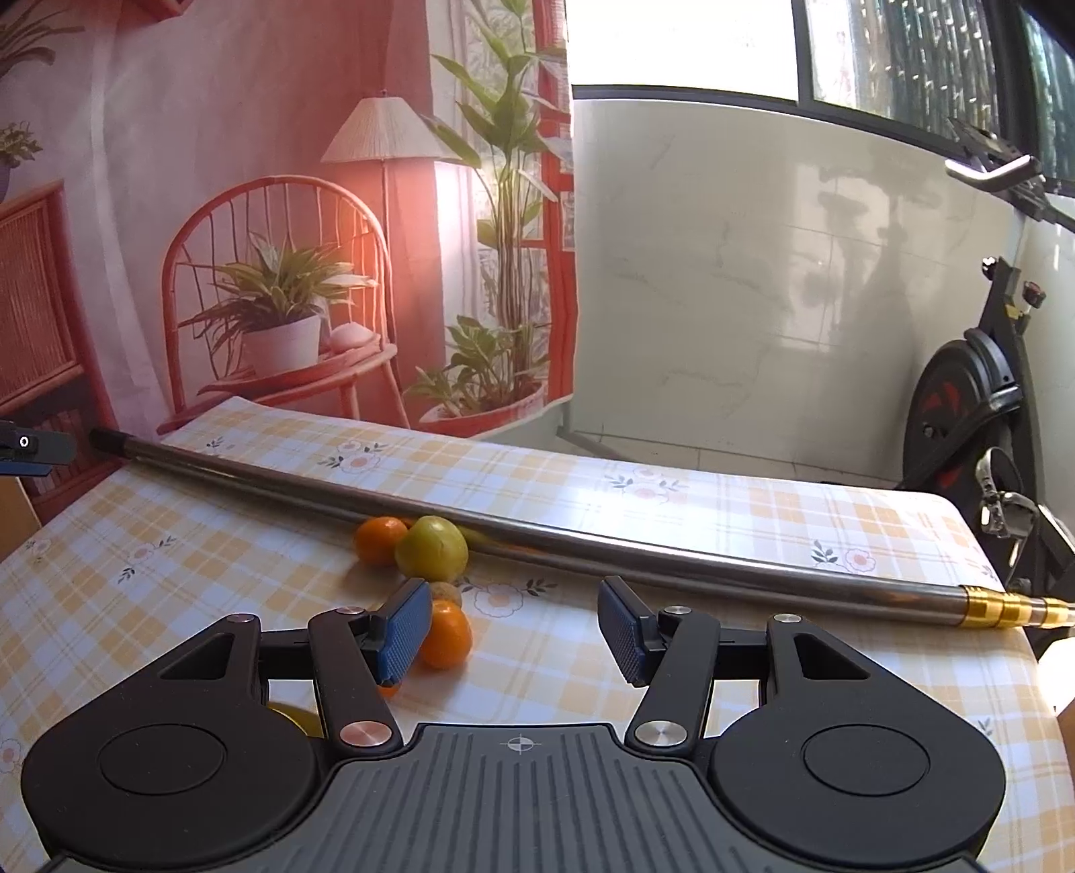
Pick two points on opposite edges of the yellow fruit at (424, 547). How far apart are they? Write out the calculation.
Physical size: about 4.5 cm
Endpoints: (398, 542), (467, 556)
Size in the image = sqrt((467 - 398)^2 + (556 - 542)^2) = 70 px
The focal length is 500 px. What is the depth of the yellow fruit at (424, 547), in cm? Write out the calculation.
Distance from the camera = focal length * physical size / size in the image = 500 * 4.5 / 70 = 32.1 cm
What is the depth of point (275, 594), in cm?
31.8
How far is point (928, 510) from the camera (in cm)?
36.2
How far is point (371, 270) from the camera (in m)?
0.813
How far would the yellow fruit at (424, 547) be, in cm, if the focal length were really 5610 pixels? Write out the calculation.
Distance from the camera = focal length * physical size / size in the image = 5610 * 4.5 / 70 = 360.6 cm
